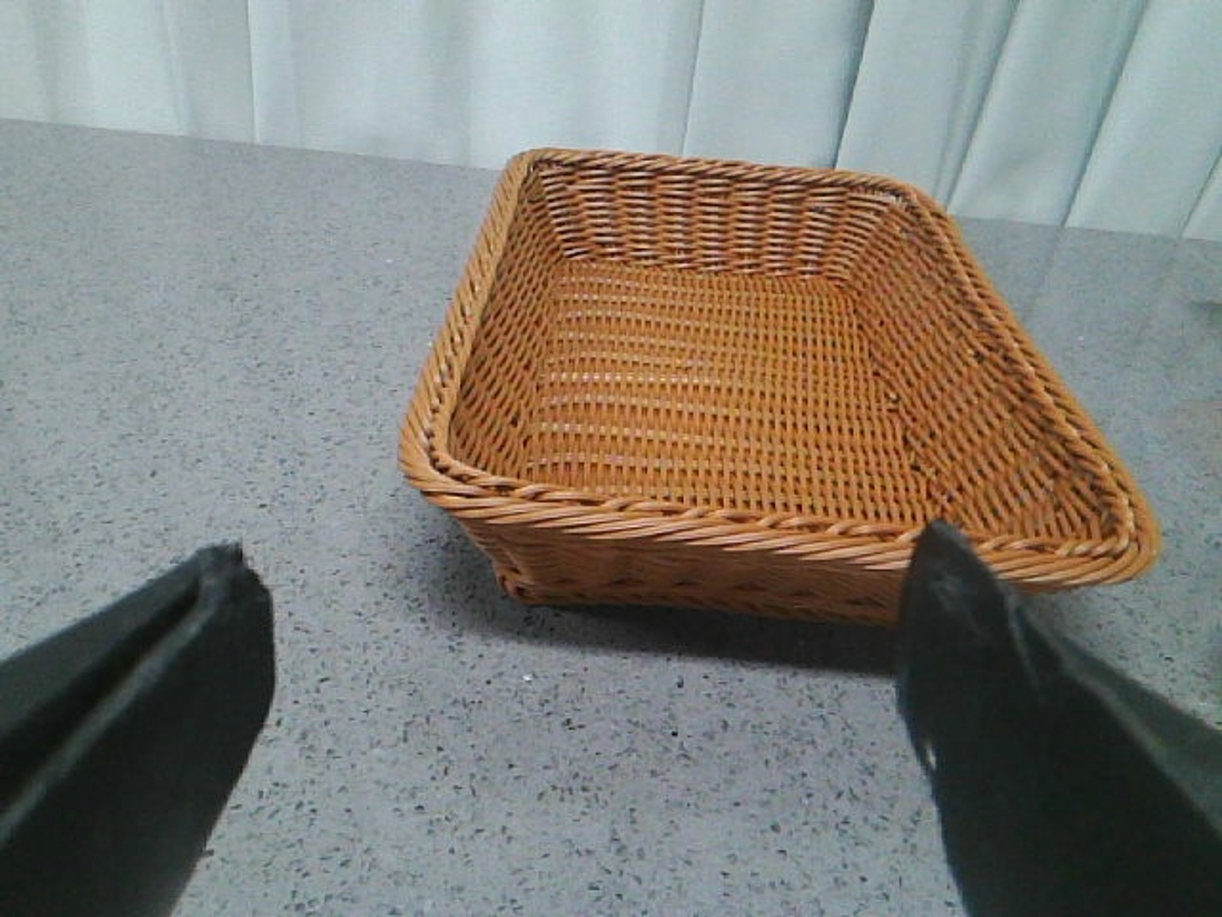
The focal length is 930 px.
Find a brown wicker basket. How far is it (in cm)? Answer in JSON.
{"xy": [711, 381], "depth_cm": 45.2}
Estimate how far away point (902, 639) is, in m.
0.103
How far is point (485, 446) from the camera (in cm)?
34.7
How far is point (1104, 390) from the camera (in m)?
0.506
